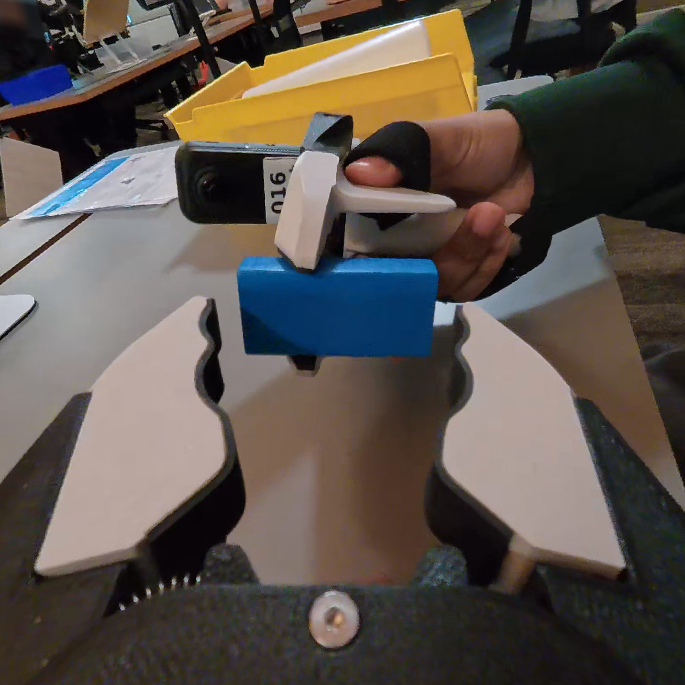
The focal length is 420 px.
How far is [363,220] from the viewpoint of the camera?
0.193 metres

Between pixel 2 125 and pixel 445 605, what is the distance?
9.431 ft

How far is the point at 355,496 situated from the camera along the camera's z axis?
0.634ft

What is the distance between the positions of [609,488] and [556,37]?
83.80 inches

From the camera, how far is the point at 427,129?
0.186 meters

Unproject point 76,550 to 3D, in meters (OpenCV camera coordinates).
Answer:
(-0.038, 0.030, 0.062)

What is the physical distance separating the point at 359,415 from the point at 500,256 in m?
0.107

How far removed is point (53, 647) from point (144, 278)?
38.6 centimetres

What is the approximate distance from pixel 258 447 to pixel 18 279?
411 millimetres

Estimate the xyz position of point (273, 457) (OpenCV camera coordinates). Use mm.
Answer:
(-36, 59, 218)

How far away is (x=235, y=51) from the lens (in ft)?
11.037

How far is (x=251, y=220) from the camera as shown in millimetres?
255

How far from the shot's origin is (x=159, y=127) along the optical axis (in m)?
3.862

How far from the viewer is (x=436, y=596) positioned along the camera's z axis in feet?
0.173

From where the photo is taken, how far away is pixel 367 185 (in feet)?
0.515

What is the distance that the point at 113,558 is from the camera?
0.061 m

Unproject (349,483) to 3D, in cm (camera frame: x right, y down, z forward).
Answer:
(0.3, 6.6, 19.8)
